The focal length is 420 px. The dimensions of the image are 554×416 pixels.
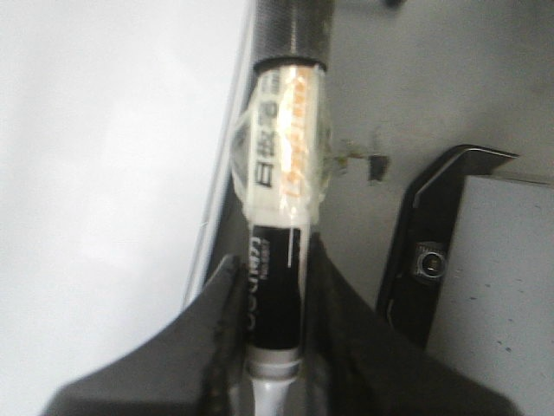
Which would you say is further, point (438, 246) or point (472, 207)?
point (438, 246)

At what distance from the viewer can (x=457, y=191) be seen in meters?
0.84

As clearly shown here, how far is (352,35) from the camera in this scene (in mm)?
1047

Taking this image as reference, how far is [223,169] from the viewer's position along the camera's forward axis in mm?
367

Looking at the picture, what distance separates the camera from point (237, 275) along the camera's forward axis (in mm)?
110

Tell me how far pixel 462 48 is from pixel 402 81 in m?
0.15

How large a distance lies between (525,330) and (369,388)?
60.6 centimetres

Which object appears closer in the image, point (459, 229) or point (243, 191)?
point (243, 191)

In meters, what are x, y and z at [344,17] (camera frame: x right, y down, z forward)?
(0.166, -0.421, 1.053)

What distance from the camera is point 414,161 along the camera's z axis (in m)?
1.00

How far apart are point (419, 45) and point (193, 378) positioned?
1087 mm

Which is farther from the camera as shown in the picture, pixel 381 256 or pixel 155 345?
pixel 381 256

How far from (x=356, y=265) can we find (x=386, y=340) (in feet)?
3.13

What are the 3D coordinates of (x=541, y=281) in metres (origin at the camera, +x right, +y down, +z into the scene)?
(0.341, 0.119, 0.553)

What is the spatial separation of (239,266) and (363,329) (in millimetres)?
43

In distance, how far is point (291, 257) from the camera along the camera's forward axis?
4.26 inches

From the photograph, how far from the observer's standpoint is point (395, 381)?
0.06m

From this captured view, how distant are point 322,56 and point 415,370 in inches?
3.07

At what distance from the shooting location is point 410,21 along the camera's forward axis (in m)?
1.03

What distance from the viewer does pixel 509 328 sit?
0.59m

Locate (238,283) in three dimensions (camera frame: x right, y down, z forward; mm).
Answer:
(-10, 23, 105)

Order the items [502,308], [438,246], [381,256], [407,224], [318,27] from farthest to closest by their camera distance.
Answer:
1. [381,256]
2. [407,224]
3. [438,246]
4. [502,308]
5. [318,27]

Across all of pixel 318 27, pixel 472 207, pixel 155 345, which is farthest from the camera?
pixel 472 207
